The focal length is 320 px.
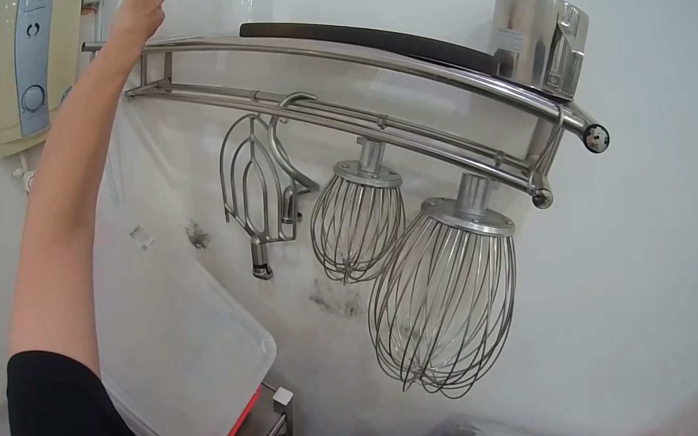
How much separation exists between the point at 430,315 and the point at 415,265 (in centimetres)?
9.7

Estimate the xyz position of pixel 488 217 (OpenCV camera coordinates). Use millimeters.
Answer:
(180, -3, 389)

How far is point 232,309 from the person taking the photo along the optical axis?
1.545 feet

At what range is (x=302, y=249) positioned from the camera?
0.665 meters

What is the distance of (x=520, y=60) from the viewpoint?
28.5 cm

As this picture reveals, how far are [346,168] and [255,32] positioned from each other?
0.228 metres

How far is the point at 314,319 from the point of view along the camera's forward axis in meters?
0.750

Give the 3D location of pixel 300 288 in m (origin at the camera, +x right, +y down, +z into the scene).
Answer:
(-0.110, 0.160, 0.718)

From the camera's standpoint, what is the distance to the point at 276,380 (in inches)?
39.26

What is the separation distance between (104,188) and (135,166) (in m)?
0.129

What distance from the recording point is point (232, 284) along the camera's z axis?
831 mm

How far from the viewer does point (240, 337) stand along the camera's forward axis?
466 mm

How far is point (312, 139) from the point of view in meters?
0.559

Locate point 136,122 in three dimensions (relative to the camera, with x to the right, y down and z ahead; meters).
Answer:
(-0.478, -0.231, 0.594)

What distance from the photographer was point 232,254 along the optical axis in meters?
0.775
